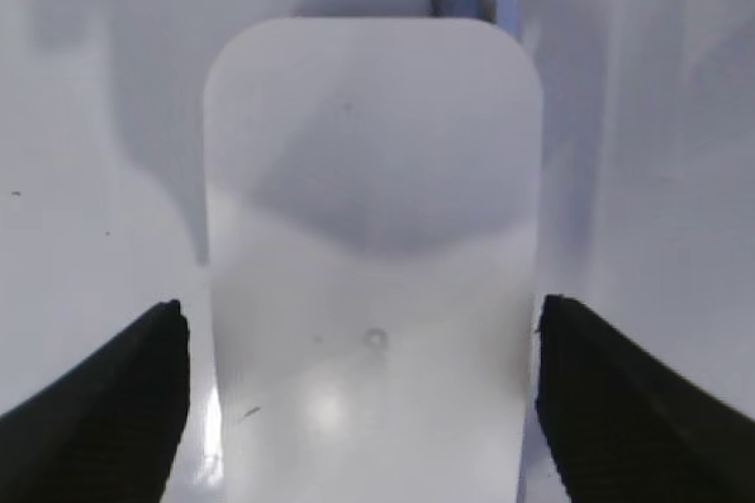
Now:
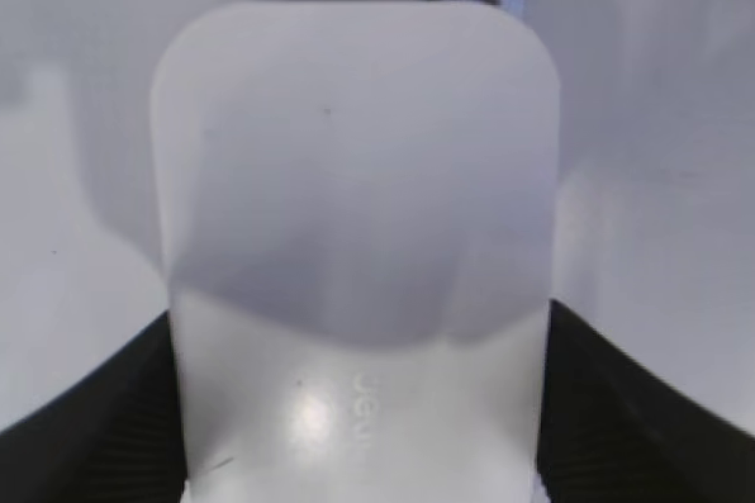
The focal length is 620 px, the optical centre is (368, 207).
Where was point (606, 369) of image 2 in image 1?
on the gripper
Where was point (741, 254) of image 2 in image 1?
[727, 259]
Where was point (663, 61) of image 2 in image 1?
[647, 81]
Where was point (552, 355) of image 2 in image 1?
on the gripper
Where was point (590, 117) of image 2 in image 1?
[583, 130]
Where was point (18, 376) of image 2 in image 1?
[74, 348]
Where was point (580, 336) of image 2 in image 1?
on the gripper
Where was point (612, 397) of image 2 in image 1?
on the gripper
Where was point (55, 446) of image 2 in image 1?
on the gripper
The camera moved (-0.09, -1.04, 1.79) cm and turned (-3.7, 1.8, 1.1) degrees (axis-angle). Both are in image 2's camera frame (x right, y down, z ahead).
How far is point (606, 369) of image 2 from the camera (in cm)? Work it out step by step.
Match in image 1: it moves with the camera, so can't triangulate
Depth ~ 9.1 cm
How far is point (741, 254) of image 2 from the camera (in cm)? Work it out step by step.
Match in image 1: (727, 259)
Lens distortion: small
With the camera's turn undone = (727, 259) rotated by (3.7, -1.8, -1.1) degrees = (701, 212)
Disparity in y = 212 - 254 = -42 px
Pixels from centre = 212 - 207 = 5 px
Depth = (focal length * move down - pixels from centre * move ahead) / disparity = (620 * (-1.04) - 5 * 1.79) / (-42) = (-644.8 - 8.95) / (-42) = -653.75 / (-42) = 15.6 cm
